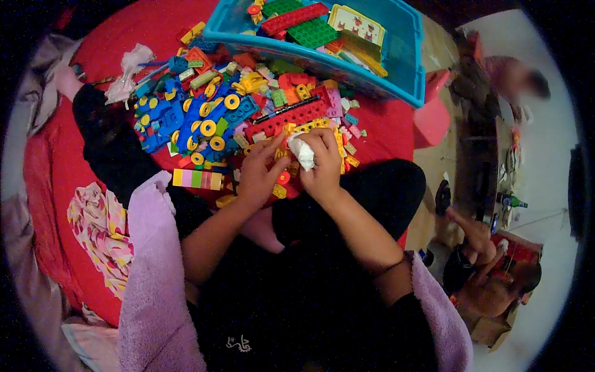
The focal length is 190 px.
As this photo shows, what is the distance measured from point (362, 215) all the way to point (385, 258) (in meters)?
0.087

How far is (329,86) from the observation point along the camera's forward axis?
0.347 m

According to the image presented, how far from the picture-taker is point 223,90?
1.023 feet

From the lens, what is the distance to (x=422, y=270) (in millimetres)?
249

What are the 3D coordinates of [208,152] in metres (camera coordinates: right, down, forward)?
(-0.167, -0.081, 0.345)

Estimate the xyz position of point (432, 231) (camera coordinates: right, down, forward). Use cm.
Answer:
(130.4, 35.1, 141.3)

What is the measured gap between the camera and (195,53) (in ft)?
0.924

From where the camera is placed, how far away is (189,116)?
11.76 inches

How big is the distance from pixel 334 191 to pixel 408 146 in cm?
32.7

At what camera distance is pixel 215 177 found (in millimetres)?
336

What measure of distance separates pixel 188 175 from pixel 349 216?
11.70 inches

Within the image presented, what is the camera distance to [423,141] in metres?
0.742

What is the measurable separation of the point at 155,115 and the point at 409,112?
0.631 metres

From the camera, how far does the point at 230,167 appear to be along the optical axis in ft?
1.221

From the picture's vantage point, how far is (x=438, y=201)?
131.8cm

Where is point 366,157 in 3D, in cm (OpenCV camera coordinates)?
(17.8, -8.8, 43.4)

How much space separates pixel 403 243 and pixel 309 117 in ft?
1.548
